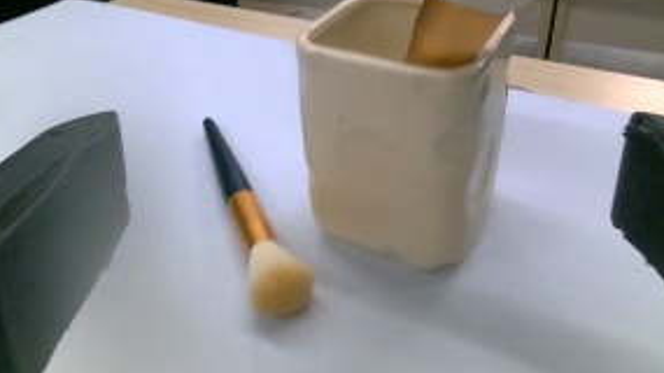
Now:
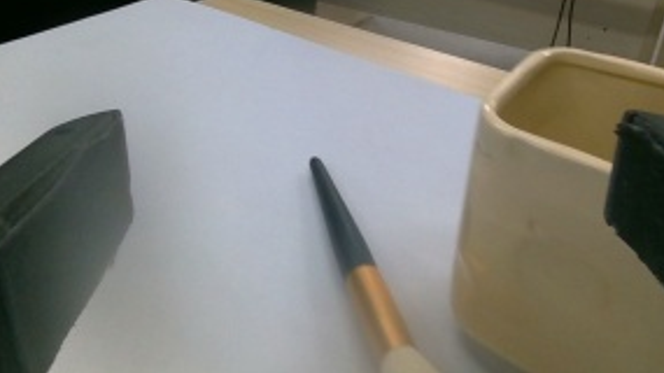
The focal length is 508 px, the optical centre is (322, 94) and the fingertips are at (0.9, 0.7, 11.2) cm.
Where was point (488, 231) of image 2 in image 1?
[315, 136]
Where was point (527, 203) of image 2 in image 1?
[335, 104]
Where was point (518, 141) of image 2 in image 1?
[320, 55]
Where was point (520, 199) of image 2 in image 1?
[331, 102]
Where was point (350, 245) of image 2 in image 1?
[232, 179]
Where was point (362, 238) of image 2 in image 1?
[242, 173]
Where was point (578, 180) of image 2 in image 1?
[365, 77]
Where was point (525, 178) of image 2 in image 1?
[331, 84]
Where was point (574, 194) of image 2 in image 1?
[366, 89]
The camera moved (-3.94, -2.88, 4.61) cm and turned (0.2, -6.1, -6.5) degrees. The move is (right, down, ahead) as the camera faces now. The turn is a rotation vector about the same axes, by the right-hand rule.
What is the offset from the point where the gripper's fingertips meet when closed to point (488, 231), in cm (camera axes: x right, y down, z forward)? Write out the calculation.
In image 1: (315, 136)
Lens distortion: small
Corrected for the turn = (315, 136) rotated by (-0.2, 6.1, 6.5) degrees = (364, 140)
Disparity in x = 364 - 488 = -124 px
Pixels from centre = 364 - 322 = 42 px
Depth = (focal length * move right - pixels from centre * move ahead) / disparity = (508 * (-3.94) - 42 * 4.61) / (-124) = (-2001.52 - 193.62) / (-124) = -2195.14 / (-124) = 17.7 cm
Right of the camera = (x - centre x) * depth / focal length = (488 - 322) * 17.7 / 508 = 5.8 cm
Down from the camera = (y - centre y) * depth / focal length = (231 - 94) * 17.7 / 508 = 4.8 cm
Offset = (right, down, depth) - fingertips = (5.8, 4.8, 17.7) - (0.9, 0.7, 11.2) = (4.9, 4.1, 6.5) cm
If I closed now, would that point be between the fingertips? no
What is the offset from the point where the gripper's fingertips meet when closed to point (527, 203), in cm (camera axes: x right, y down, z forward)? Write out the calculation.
In image 1: (335, 104)
Lens distortion: small
Corrected for the turn = (335, 104) rotated by (-0.2, 6.1, 6.5) degrees = (388, 110)
Disparity in x = 388 - 527 = -139 px
Pixels from centre = 388 - 322 = 66 px
Depth = (focal length * move right - pixels from centre * move ahead) / disparity = (508 * (-3.94) - 66 * 4.61) / (-139) = (-2001.52 - 304.26) / (-139) = -2305.78 / (-139) = 16.6 cm
Right of the camera = (x - centre x) * depth / focal length = (527 - 322) * 16.6 / 508 = 6.7 cm
Down from the camera = (y - centre y) * depth / focal length = (203 - 94) * 16.6 / 508 = 3.6 cm
Offset = (right, down, depth) - fingertips = (6.7, 3.6, 16.6) - (0.9, 0.7, 11.2) = (5.8, 2.9, 5.4) cm
If I closed now, would that point be between the fingertips? no
